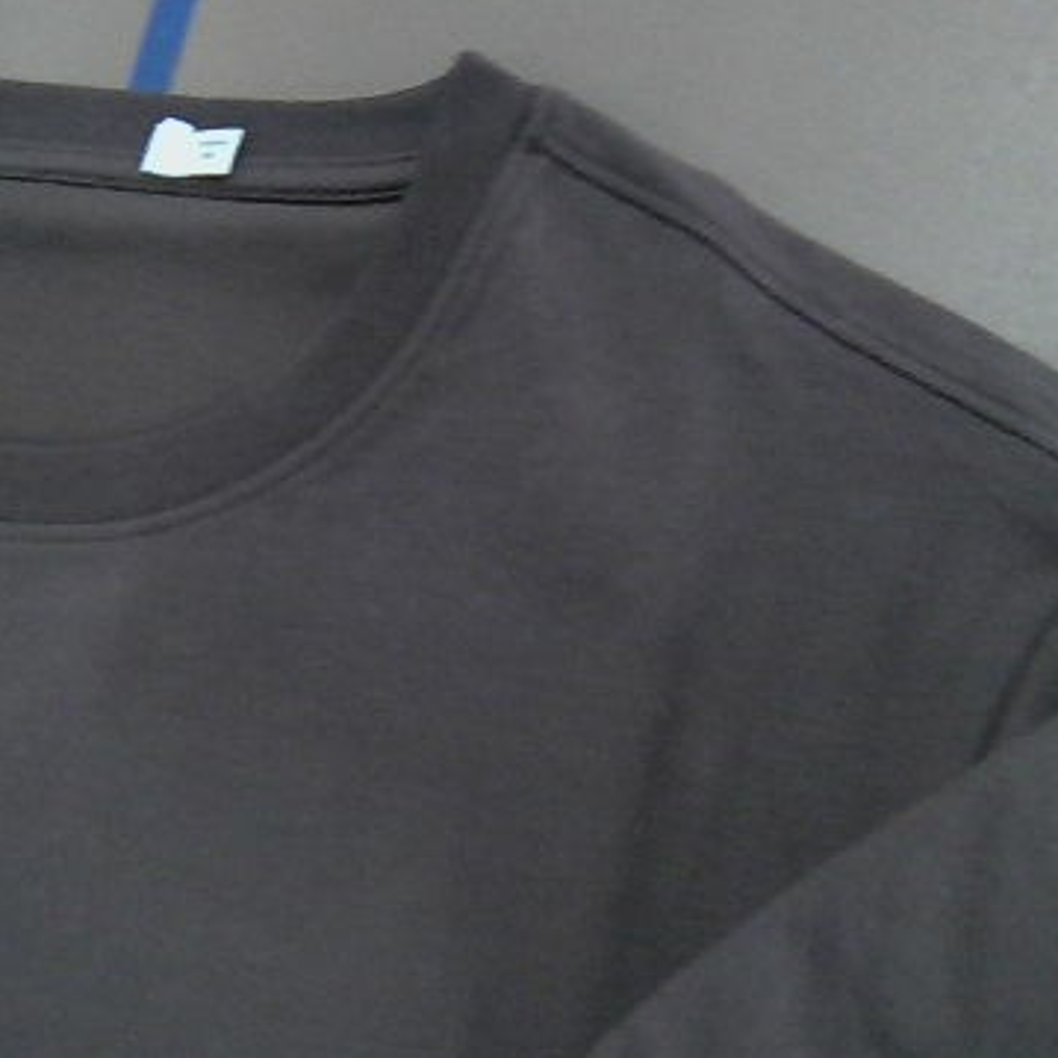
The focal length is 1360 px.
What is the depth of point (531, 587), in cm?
24.5
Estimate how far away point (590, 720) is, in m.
0.24
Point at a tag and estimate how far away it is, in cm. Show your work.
Position in the image: (181, 148)
Edges: (148, 147), (237, 147)
Span in the image = 237 − 148 = 89 px
True span ≈ 1.9 cm
Depth = focal length × true span / span in the image = 1360 × 1.9 / 89 = 29.0 cm
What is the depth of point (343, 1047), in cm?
23.0
